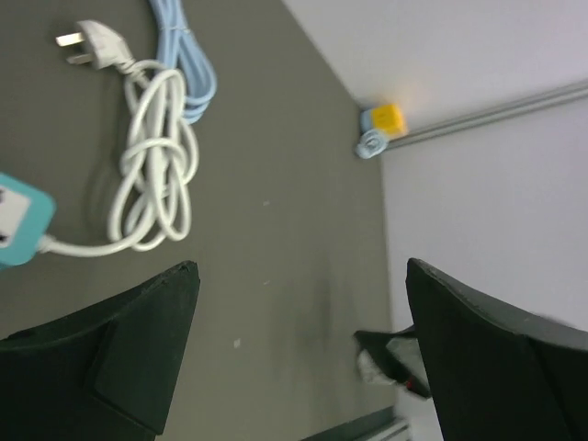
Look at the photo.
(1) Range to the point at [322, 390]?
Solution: about 53.6 cm
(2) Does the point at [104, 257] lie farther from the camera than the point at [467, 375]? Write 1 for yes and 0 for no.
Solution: 1
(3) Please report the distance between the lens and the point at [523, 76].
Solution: about 79.3 cm
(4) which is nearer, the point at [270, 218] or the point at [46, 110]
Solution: the point at [46, 110]
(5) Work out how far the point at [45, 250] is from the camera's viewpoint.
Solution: about 24.0 cm
